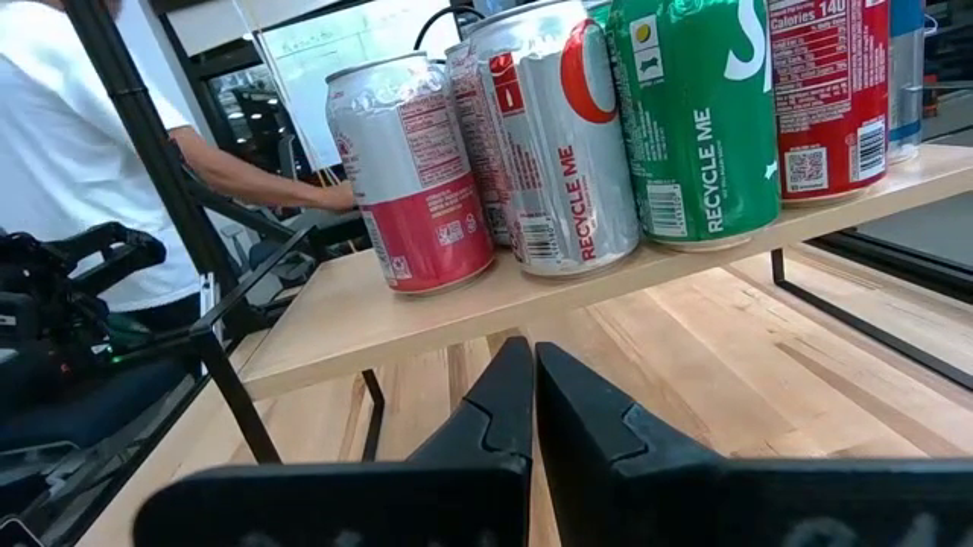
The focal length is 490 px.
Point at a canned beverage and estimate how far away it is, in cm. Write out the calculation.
Position in the image: (393, 123)
Edges: (376, 62), (439, 287)
Size in the image = sqrt((439 - 376)^2 + (287 - 62)^2) = 234 px
Real size: about 11.7 cm
Distance = focal length * real size / size in the image = 490 * 11.7 / 234 = 24.5 cm
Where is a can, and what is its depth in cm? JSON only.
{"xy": [538, 43], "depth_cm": 19.9}
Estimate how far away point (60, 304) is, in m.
0.706
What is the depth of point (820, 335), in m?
0.386
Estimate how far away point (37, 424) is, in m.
1.439
